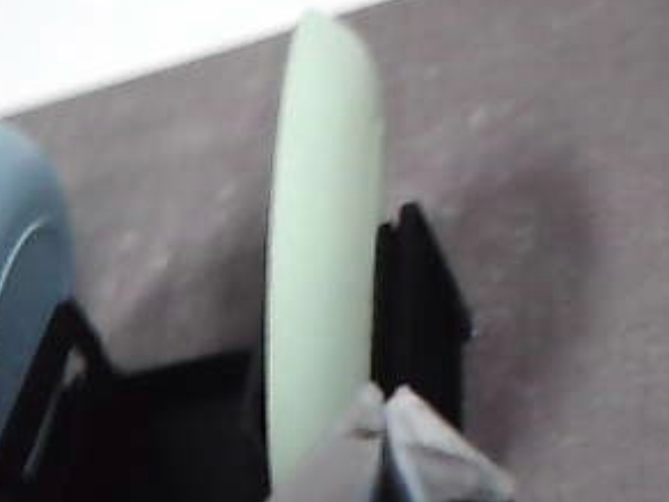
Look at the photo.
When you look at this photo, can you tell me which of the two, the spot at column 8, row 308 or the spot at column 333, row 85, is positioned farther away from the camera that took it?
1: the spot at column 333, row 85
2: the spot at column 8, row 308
2
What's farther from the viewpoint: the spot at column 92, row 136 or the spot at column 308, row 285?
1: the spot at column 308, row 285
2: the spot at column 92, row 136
2
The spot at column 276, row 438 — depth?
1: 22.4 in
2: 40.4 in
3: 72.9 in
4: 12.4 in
4
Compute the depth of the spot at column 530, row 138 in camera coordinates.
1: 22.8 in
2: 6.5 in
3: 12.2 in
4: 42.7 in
1
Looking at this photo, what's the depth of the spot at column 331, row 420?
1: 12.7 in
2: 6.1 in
1
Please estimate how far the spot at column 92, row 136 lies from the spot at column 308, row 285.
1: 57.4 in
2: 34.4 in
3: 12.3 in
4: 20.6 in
4
